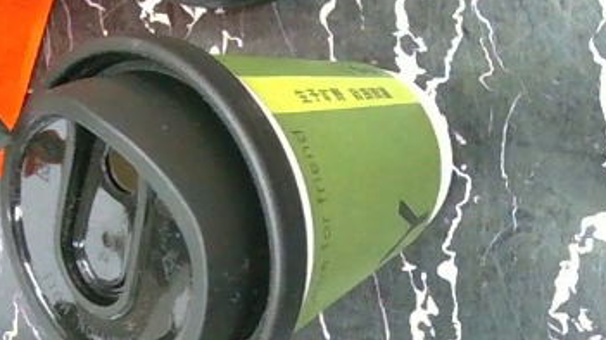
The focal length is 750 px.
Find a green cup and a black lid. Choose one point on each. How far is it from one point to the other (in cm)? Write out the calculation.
Green cup: pixel (221, 182), depth ≈ 15.0 cm
Black lid: pixel (135, 220), depth ≈ 15.5 cm
Gap across the image ≈ 2.0 cm
Depth gap = 15.5 − 15.0 = 0.5 cm
Straight-line distance = √(gap across the image² + depth gap²) = √(2.0² + 0.5²) = 2.1 cm
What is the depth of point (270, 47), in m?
0.27
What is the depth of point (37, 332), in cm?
42.2
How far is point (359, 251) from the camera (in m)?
0.19
